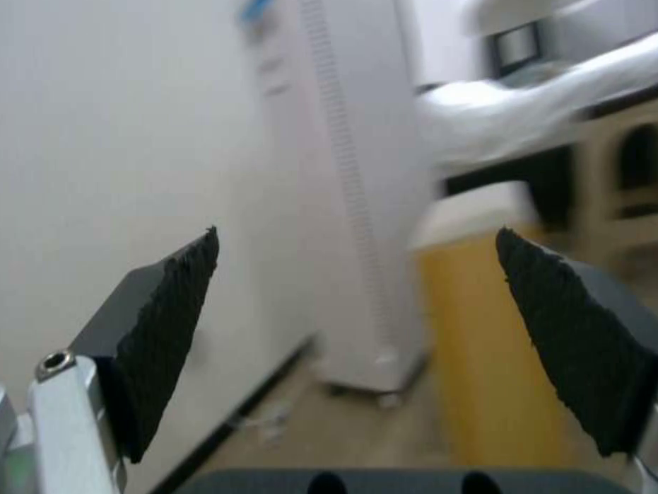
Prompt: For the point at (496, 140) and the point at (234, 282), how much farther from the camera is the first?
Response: Depth difference is 1.5 ft.

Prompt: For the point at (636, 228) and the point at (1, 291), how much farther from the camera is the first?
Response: Depth difference is 1.0 ft.

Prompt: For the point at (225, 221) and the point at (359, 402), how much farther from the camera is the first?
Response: Depth difference is 0.6 ft.

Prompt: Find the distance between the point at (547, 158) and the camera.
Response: Estimated at 5.8 ft.

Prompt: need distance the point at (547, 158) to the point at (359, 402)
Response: Roughly 4.6 ft.

